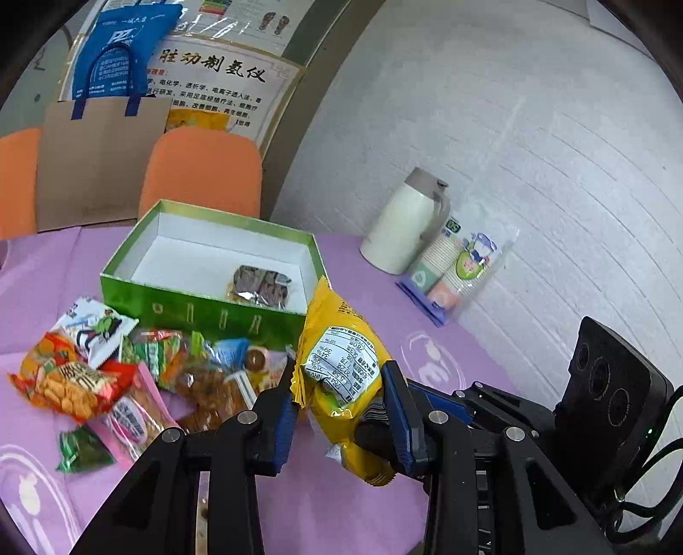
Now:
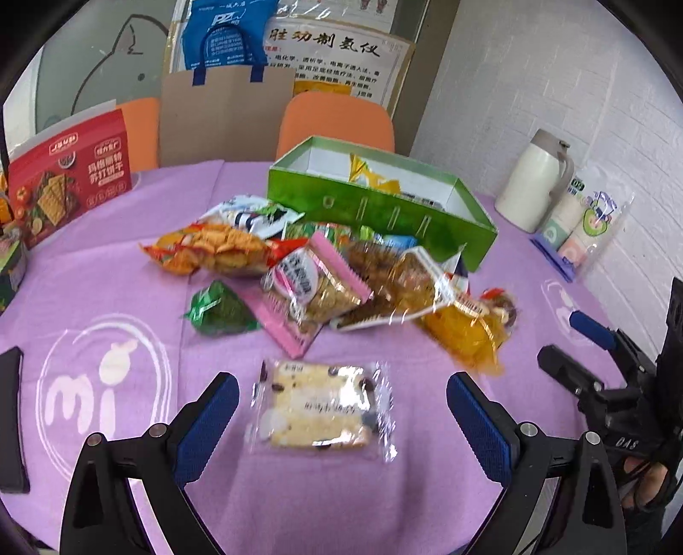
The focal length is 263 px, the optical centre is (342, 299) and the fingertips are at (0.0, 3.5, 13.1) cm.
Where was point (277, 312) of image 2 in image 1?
[124, 451]
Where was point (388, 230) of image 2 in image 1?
[221, 329]
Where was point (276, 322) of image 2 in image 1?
[126, 458]
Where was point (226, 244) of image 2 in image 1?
[66, 399]
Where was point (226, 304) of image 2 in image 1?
[83, 453]
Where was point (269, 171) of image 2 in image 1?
[100, 278]
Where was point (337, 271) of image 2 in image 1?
[160, 414]
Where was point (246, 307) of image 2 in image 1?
[101, 442]
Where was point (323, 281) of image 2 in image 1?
[150, 426]
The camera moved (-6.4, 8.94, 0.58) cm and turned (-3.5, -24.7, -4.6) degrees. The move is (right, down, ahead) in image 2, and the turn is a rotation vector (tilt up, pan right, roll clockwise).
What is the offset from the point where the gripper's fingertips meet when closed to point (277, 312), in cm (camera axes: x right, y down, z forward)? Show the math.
Match in image 1: (124, 451)
Lens distortion: too large to triangulate
Estimated depth: about 18.9 cm
Right of the camera = (x - centre x) * depth / focal length = (277 - 342) * 18.9 / 263 = -4.7 cm
Down from the camera = (y - centre y) * depth / focal length = (312 - 299) * 18.9 / 263 = 0.9 cm
From the fingertips = (right, down, depth) - fingertips = (-4.7, 0.9, 18.9) - (0.0, 3.5, 13.1) = (-4.7, -2.6, 5.8) cm
Between the fingers? no
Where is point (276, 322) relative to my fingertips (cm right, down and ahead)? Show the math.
Match in image 1: (126, 458)
Lens distortion: too large to triangulate
Estimated depth: about 18.9 cm
Right of the camera: about -4.9 cm
Down from the camera: about 1.7 cm
From the fingertips = (right, down, depth) - fingertips = (-4.9, 1.7, 18.9) - (0.0, 3.5, 13.1) = (-4.9, -1.8, 5.8) cm
Between the fingers? no
